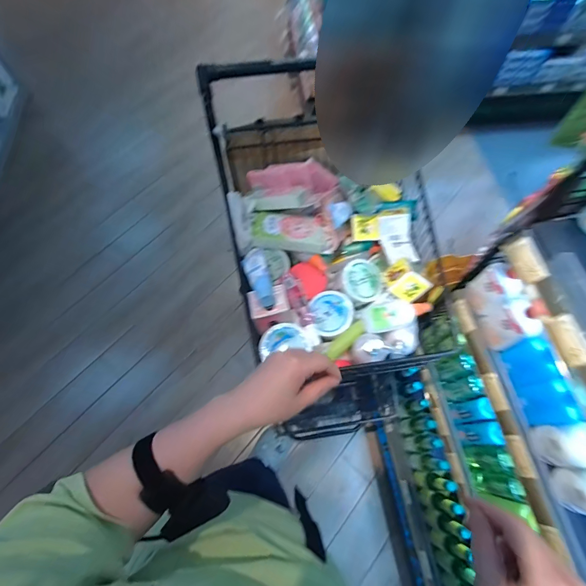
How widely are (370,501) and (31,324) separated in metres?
1.739

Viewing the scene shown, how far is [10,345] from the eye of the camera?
1554 millimetres

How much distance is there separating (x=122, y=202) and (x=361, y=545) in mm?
2060

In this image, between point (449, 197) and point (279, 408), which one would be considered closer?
point (279, 408)

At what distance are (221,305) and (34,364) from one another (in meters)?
0.890

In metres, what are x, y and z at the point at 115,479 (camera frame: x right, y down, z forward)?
(-0.175, 0.184, 0.329)

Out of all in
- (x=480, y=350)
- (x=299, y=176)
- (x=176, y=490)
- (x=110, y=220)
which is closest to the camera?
(x=176, y=490)

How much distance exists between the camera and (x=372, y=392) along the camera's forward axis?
1.313 metres

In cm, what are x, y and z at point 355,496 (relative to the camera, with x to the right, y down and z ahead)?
(25.2, 82.1, 134.0)

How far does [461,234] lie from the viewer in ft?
6.533

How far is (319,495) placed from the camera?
1.328m

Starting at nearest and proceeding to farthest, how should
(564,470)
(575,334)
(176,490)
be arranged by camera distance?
(176,490), (575,334), (564,470)

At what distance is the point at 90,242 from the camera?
1.841 metres

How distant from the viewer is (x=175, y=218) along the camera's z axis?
74.15 inches

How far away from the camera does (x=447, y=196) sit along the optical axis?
1.969 meters

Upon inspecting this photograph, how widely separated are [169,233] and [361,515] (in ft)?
5.353

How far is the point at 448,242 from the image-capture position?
2018 millimetres

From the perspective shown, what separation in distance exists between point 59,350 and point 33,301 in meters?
0.332

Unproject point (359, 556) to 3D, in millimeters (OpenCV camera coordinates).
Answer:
(250, 990, 1247)

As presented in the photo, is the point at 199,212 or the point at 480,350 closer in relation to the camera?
the point at 480,350

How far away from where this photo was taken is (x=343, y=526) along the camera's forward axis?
1.296 metres

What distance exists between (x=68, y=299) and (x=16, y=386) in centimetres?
44.7
